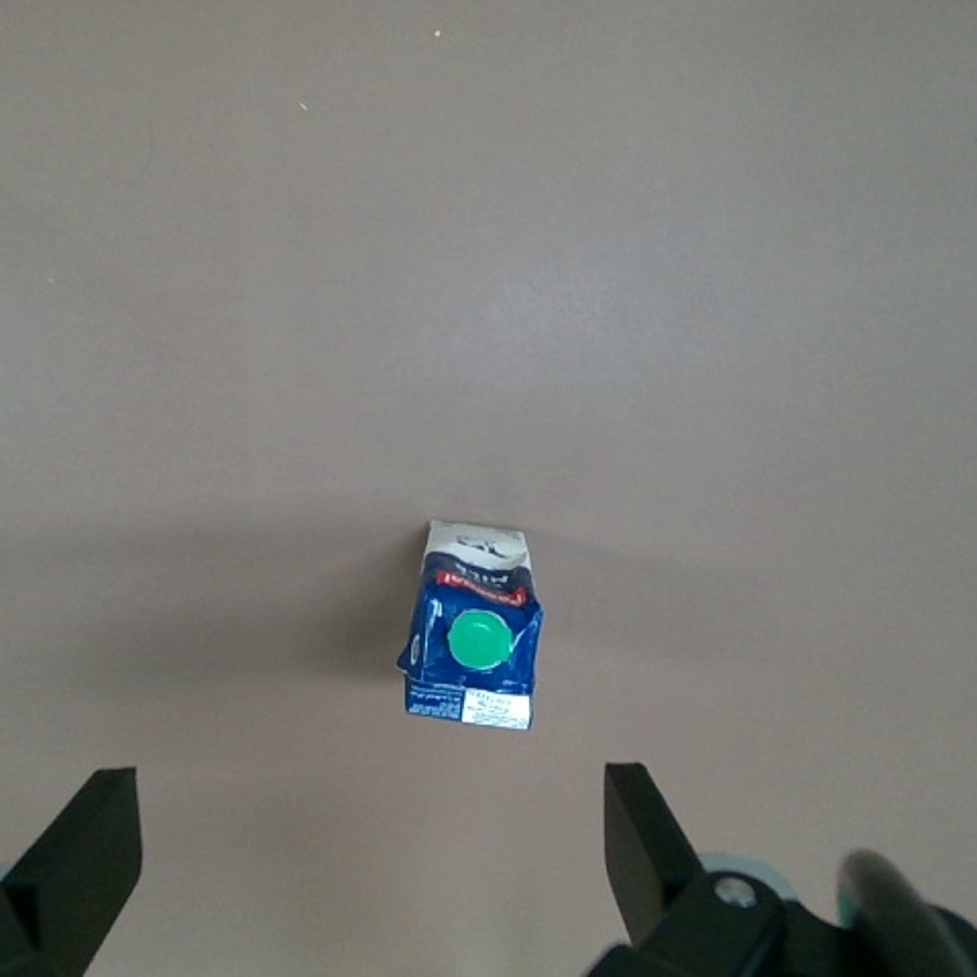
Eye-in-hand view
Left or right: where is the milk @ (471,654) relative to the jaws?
right
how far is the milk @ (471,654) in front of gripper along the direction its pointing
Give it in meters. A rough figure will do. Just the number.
0.26
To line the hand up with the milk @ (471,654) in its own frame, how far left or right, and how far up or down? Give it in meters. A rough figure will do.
0.04 right / 0.06 down
